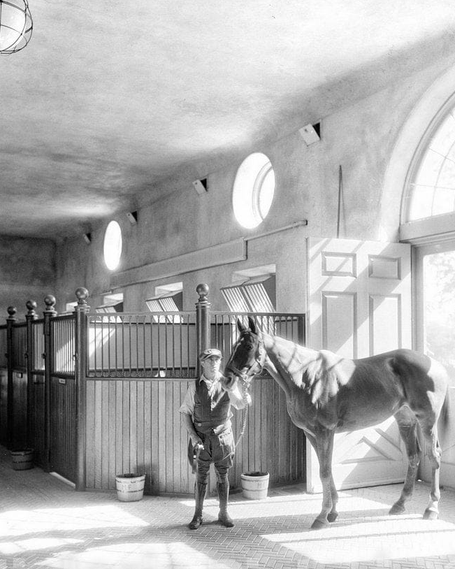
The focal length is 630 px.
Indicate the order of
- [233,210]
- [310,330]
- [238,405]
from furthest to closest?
[233,210], [310,330], [238,405]

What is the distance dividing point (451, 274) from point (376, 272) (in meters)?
0.75

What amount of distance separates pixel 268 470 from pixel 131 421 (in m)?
1.47

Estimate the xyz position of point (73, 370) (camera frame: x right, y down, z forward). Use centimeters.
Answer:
(-162, 90, 666)

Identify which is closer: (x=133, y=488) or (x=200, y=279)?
(x=133, y=488)

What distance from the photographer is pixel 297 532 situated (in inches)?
195

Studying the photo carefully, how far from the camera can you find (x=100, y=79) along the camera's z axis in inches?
272

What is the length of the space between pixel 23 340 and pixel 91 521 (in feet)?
12.3

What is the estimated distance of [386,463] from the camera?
6.51 meters

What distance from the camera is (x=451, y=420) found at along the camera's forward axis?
5.81 meters

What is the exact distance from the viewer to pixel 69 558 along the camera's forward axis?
4373 mm

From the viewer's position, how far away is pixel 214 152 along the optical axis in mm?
9702

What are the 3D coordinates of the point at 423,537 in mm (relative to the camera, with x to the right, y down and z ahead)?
(1485, 1910, 4808)

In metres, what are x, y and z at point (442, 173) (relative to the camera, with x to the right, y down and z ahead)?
(2.24, -1.15, 6.58)

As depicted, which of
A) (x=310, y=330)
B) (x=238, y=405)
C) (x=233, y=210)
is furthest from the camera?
(x=233, y=210)

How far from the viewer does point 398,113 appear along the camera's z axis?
6576 mm

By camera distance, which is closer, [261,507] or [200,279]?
[261,507]

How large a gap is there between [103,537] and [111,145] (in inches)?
240

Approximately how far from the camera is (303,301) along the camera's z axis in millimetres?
7677

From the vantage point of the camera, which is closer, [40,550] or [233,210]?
[40,550]

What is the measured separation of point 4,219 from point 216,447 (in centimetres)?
1138

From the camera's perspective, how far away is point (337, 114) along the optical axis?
292 inches

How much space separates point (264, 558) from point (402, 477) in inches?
108
